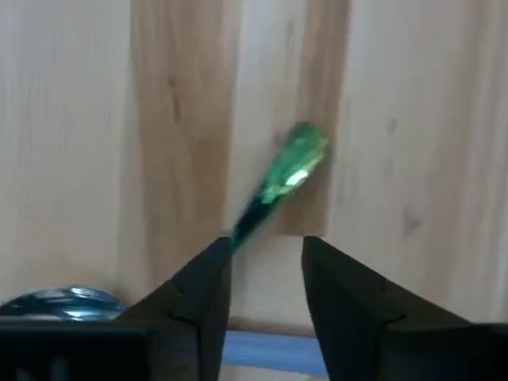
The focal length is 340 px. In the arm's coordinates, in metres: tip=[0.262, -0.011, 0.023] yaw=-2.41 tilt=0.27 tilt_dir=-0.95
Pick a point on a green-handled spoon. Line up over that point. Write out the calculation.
Green-handled spoon: at (280, 188)
Spot straight below the gripper: (262, 232)
Error right in the picture ≈ 0.007 m
Error up in the picture ≈ 0.018 m
Picture right, in the arm's axes = (cos(yaw), sin(yaw)) = (cos(-2.41), sin(-2.41)) = (-0.744, -0.668)
Picture up, in the arm's axes = (-sin(yaw), cos(yaw)) = (0.668, -0.744)
Move = error right × picture right + error up × picture up = 0.007 × (-0.744, -0.668) + 0.018 × (0.668, -0.744) = (0.007, -0.018) m
Target = tip + move = (0.262, -0.011) + (0.007, -0.018) = (0.269, -0.029) m
Distance to move = √(0.007² + (-0.018)²) = 0.019 m
Already lined up (within 0.02 m)? 0.019 < 0.02, so yes
